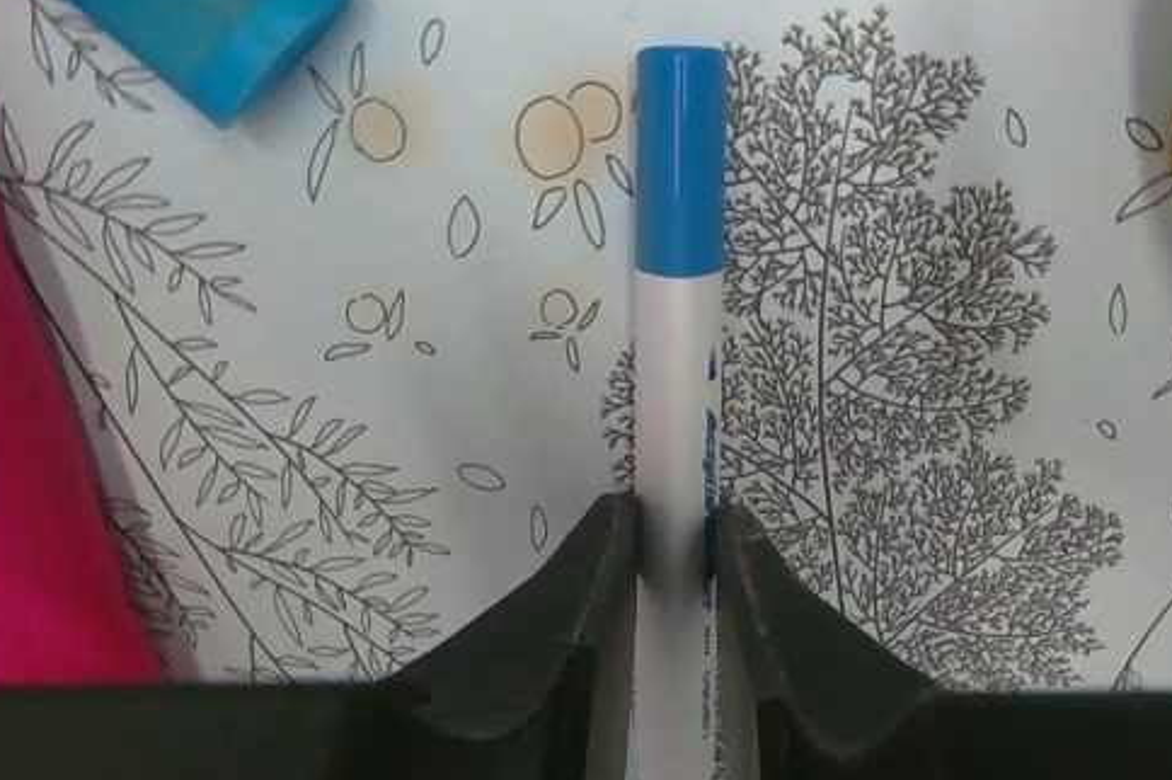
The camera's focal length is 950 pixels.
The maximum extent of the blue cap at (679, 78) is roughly three centimetres.
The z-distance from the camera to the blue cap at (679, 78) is twelve centimetres.
